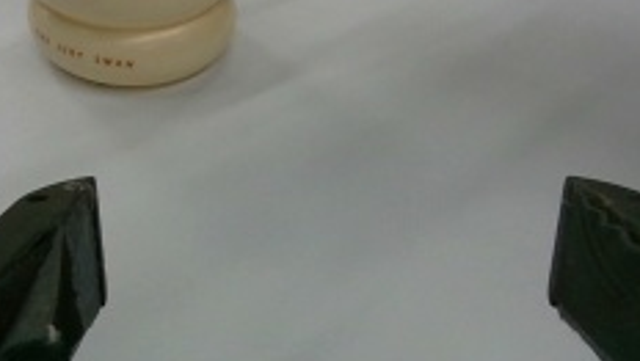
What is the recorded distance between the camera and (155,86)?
289 mm

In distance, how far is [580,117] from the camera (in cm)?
31.9

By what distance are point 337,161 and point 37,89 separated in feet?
0.480

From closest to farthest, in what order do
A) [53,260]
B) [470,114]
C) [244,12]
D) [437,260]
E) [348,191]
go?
[53,260] → [437,260] → [348,191] → [470,114] → [244,12]

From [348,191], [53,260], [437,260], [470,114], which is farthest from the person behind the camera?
[470,114]

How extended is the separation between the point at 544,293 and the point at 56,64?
24.6 centimetres

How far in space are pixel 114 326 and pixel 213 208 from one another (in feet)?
0.206

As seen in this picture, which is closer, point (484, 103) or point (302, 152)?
point (302, 152)

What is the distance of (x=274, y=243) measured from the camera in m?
0.231

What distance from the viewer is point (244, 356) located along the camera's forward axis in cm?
19.6

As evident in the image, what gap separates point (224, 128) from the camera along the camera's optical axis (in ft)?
0.901

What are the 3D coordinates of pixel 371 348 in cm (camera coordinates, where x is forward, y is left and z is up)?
(20.5, -1.7, -5.7)

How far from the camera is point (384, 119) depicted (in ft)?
0.970

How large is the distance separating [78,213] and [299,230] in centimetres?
15.5

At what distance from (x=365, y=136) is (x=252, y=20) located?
0.112 metres

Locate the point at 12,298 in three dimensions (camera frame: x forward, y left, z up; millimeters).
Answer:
(68, 36, -14)

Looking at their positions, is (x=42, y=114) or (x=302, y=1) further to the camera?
(x=302, y=1)

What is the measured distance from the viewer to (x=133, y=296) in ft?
0.674

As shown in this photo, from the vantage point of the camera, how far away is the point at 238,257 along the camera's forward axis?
0.733 feet

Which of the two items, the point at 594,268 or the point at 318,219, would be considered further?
the point at 318,219

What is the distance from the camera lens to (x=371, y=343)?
0.206 metres

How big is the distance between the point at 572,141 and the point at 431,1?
5.55 inches

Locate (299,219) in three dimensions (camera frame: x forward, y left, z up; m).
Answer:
(0.242, 0.009, -0.015)
